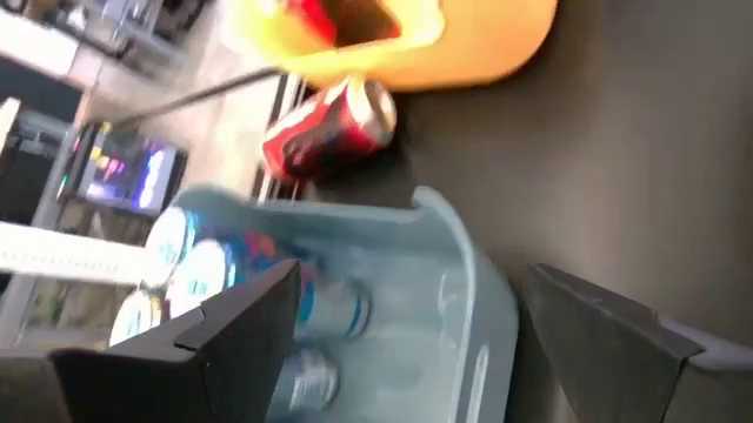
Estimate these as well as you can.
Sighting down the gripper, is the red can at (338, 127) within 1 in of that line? no
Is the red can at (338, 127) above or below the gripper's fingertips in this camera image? The red can at (338, 127) appears above the gripper's fingertips in the camera image.
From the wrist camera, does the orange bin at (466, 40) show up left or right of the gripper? The lateral correction needed for the orange bin at (466, 40) is to the right.
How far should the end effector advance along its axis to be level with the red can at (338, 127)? The fingertips would draw even with the red can at (338, 127) after a forward move of 220 mm.
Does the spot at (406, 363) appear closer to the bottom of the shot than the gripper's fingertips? Yes.
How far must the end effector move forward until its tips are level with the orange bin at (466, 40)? Only counting the approach direction, the orange bin at (466, 40) is forward of the fingertip plane by 190 mm.
